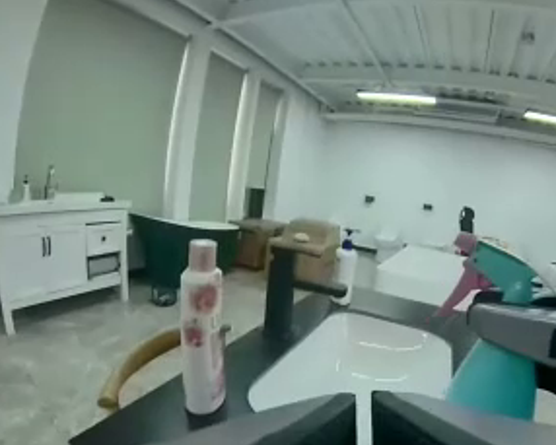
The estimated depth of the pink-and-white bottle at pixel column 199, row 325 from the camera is 33cm.
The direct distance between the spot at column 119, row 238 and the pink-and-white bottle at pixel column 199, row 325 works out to 222cm.
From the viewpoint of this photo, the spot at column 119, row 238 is 224cm away.
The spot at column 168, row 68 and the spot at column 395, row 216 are 375cm apart.
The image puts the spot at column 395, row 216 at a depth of 450cm.
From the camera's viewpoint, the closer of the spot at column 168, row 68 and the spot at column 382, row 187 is the spot at column 168, row 68.
